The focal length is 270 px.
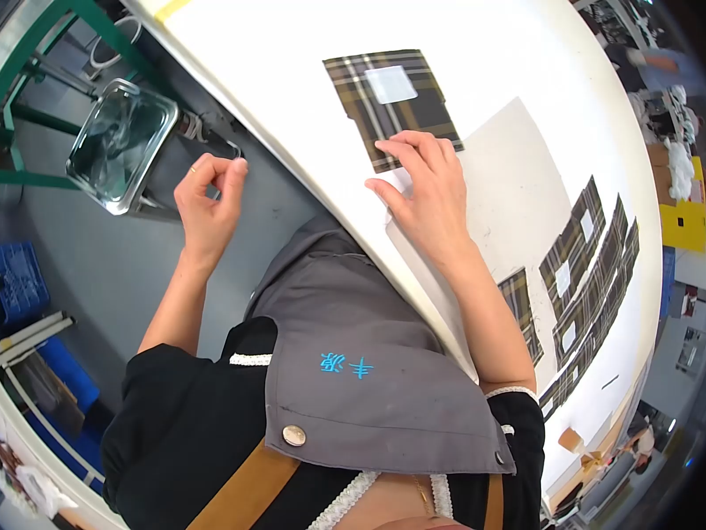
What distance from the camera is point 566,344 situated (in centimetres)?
44.7

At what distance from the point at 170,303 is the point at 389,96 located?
0.366 meters

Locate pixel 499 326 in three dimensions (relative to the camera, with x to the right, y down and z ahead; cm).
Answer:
(16.7, 6.9, 27.1)

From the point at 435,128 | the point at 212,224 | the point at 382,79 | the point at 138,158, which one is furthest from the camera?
the point at 138,158

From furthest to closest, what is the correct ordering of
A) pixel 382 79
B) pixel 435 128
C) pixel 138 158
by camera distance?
pixel 138 158 > pixel 435 128 > pixel 382 79

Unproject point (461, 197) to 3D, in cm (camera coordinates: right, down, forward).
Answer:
(11.5, -6.9, 26.3)

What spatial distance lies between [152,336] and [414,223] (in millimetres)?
337

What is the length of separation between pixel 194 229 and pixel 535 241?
1.603ft

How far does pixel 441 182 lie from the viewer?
0.792ft

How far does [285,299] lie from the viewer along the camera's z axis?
36.3cm

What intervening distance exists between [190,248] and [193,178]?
7.9 centimetres

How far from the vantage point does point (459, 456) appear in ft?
0.465

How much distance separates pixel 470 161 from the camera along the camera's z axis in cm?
33.0

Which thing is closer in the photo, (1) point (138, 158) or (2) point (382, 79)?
(2) point (382, 79)

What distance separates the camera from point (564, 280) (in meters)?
0.411

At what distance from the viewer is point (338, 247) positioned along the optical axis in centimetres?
49.5

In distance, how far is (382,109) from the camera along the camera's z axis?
296mm

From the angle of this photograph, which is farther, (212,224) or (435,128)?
(435,128)

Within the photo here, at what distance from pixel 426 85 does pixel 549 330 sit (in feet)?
1.587

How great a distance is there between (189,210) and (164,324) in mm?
146

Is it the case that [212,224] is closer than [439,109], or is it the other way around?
[212,224]

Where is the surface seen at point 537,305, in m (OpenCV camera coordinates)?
(0.333, 0.072, 0.400)

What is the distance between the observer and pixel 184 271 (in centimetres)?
26.2
